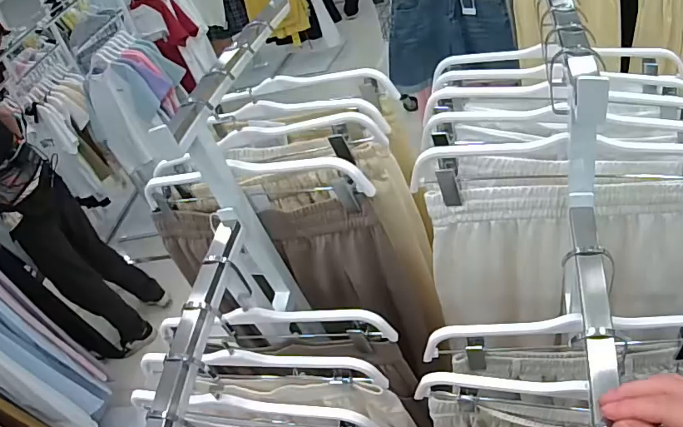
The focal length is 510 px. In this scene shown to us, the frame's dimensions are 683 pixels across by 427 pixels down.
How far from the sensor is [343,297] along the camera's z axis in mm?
728

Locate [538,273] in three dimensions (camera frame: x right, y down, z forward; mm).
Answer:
(249, 72, 612)

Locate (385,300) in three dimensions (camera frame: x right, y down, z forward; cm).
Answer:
(6.2, 12.4, 71.5)

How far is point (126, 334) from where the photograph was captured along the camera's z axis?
7.499ft

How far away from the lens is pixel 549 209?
0.54 metres

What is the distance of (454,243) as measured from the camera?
614 mm

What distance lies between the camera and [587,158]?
44.3cm

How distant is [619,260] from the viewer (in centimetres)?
55.7

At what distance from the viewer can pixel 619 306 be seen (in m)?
0.61

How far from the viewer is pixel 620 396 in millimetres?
303

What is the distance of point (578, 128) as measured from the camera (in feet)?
1.35

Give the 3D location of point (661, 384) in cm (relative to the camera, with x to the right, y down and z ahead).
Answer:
(22.3, 11.3, 29.3)

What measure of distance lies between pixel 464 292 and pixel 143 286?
79.76 inches
